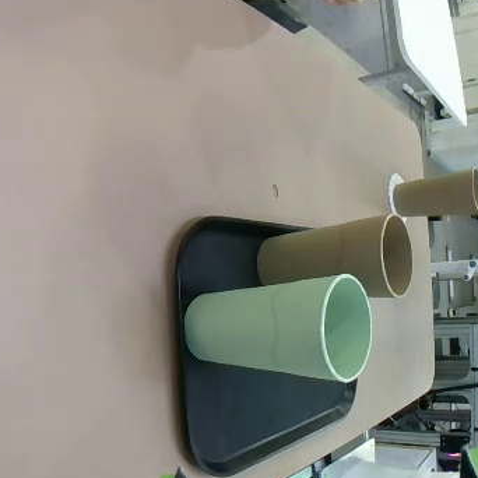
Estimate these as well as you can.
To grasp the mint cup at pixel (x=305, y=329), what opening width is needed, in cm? Best guess: 7.1 centimetres.
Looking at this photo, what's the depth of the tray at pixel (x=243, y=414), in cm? It's 52.9 centimetres away.
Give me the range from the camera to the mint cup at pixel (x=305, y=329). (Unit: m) 0.378 metres or so.
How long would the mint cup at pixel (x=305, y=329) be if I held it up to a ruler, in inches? Best guess, 6.7 inches.
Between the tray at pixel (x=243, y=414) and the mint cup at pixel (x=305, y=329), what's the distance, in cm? Estimated: 19.9 centimetres.
